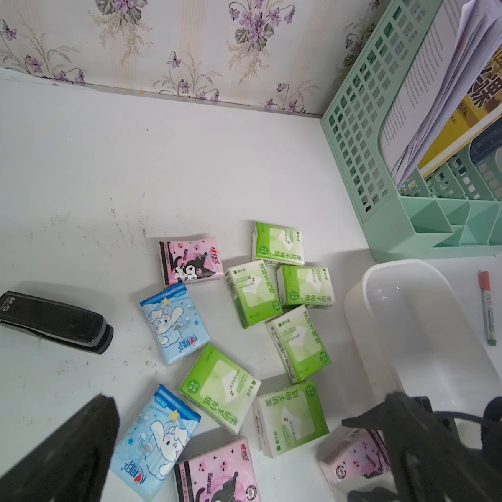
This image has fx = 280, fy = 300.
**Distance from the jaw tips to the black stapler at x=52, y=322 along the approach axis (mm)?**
146mm along the approach axis.

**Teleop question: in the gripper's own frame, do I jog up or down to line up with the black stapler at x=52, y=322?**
Go down.

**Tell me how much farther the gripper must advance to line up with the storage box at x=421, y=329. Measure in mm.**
274mm ahead.

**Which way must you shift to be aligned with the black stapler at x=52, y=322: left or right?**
Should be left.

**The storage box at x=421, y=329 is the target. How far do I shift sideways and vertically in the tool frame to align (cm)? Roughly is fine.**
It's 26cm right and 22cm down in the gripper's frame.

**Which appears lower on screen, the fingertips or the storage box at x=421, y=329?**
In the photo, the fingertips appear lower than the storage box at x=421, y=329.

